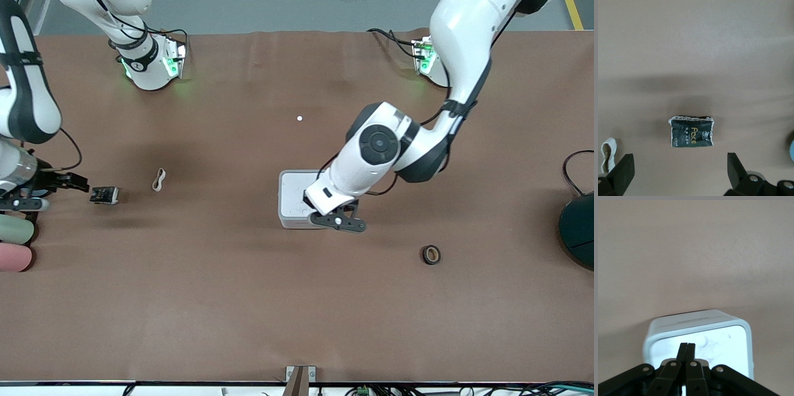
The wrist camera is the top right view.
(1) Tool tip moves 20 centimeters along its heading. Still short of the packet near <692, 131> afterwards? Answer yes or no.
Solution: no
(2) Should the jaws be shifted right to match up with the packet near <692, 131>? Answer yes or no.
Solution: yes
